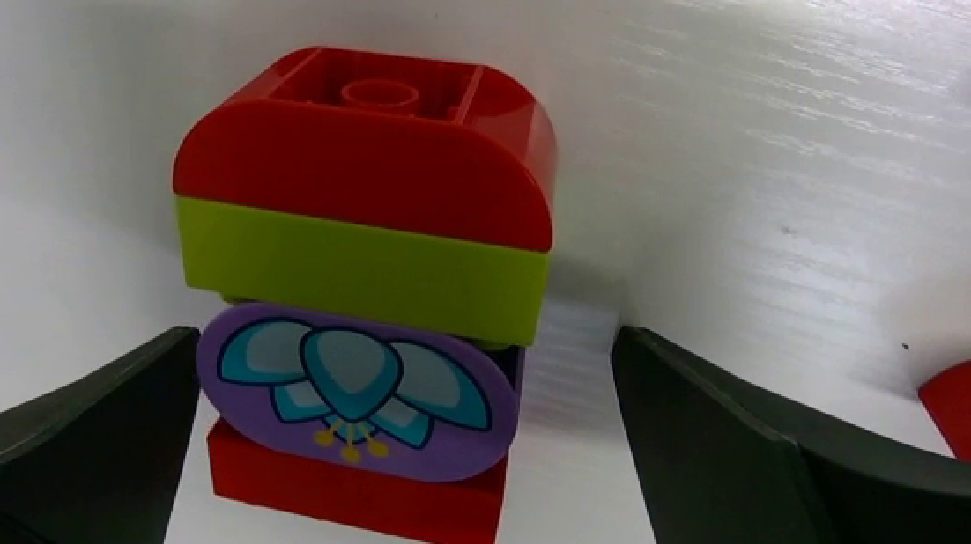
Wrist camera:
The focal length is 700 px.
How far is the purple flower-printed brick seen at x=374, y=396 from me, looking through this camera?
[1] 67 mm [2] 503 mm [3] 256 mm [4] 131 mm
4
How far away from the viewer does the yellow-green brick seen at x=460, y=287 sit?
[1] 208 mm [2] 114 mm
2
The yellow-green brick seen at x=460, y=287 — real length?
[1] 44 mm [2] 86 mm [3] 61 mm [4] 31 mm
3
